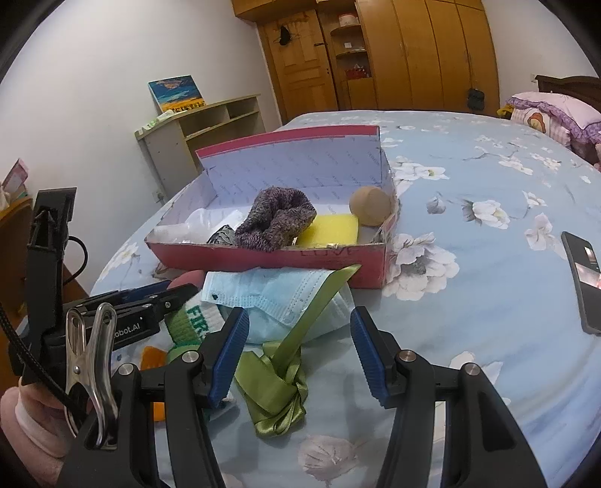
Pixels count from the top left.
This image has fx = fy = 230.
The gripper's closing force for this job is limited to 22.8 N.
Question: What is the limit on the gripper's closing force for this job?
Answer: 22.8 N

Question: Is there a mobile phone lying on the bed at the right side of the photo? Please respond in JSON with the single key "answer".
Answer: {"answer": "yes"}

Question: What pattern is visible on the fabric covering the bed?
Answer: The fabric bears a pattern of large white flowers.

Question: Work out how far pixel column 165, row 155 is from the camera's viewpoint. Answer in cm.
Answer: 121.7 cm.

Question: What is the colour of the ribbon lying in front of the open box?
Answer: The ribbon is olive green.

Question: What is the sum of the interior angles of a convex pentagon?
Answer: The interior angles of a convex pentagon sum to 540 degrees.

